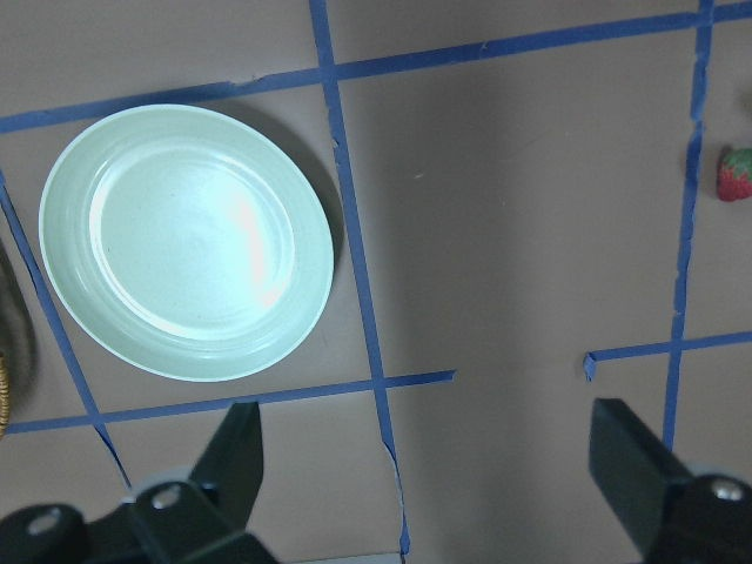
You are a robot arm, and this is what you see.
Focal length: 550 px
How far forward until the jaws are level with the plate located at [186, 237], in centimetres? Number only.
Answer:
23.3
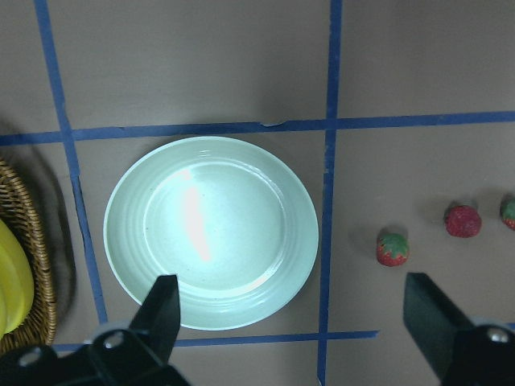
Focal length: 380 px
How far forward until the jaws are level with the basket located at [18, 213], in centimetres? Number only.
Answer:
18.1
